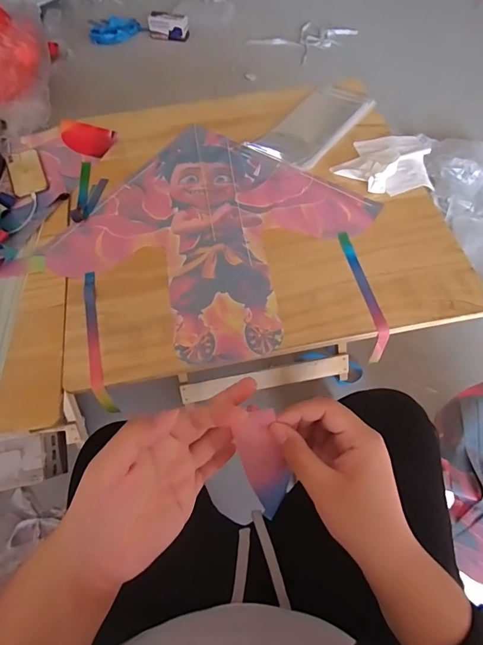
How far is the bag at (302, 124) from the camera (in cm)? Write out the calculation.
Edge pixels: (243, 144), (374, 102)
Physical size ≈ 34.0 cm
Size in pixels = √((374 - 243)² + (144 - 102)²) = 138 px
Focal length ≈ 390 px
Depth = focal length × physical size / size in pixels = 390 × 34.0 / 138 = 96.1 cm
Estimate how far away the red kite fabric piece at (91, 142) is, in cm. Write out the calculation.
Edge pixels: (60, 127), (115, 142)
Physical size ≈ 14.5 cm
Size in pixels = √((115 - 60)² + (142 - 127)²) = 57 px
Depth = focal length × physical size / size in pixels = 390 × 14.5 / 57 = 99.2 cm
